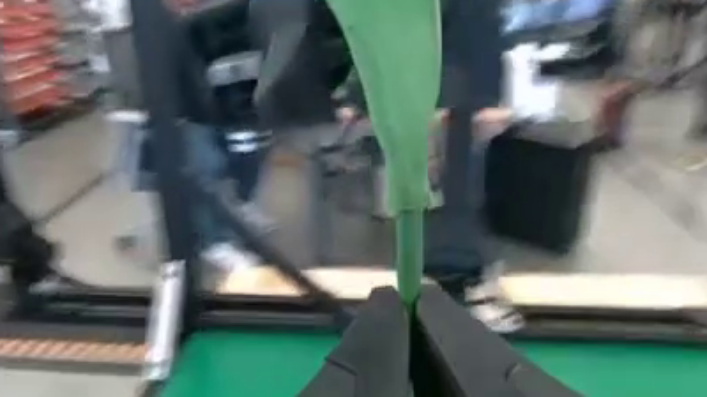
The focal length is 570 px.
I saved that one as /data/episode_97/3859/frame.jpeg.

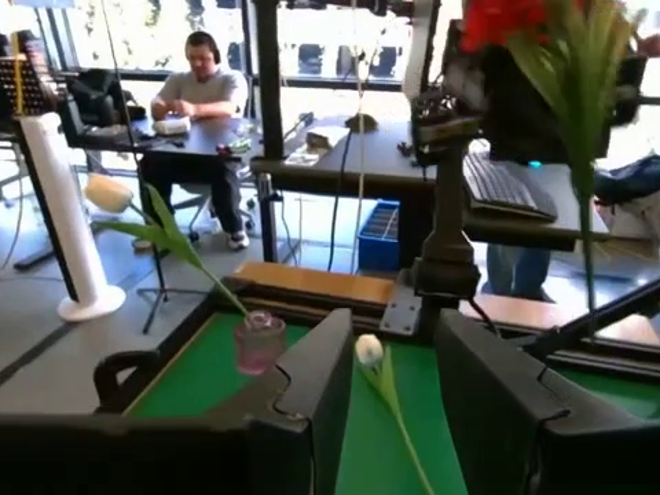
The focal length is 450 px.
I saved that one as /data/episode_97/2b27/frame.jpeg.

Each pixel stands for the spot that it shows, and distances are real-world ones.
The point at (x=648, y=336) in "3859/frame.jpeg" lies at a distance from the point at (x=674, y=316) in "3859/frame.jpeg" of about 7.0 centimetres.
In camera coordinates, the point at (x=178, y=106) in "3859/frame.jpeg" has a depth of 68.7 centimetres.
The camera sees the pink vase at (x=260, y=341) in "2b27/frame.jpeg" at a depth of 59.1 centimetres.
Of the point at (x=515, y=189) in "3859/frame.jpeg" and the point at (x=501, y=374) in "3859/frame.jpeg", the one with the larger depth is the point at (x=515, y=189) in "3859/frame.jpeg".
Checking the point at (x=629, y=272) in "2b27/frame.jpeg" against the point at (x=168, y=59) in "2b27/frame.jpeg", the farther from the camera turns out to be the point at (x=168, y=59) in "2b27/frame.jpeg".
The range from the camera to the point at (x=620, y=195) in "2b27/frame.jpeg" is 267.2 centimetres.
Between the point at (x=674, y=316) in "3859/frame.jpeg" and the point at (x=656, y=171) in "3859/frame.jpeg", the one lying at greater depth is the point at (x=656, y=171) in "3859/frame.jpeg".
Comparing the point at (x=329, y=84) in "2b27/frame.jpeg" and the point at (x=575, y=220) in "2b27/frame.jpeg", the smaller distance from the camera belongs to the point at (x=575, y=220) in "2b27/frame.jpeg".
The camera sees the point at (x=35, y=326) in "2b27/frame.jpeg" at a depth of 213.5 centimetres.
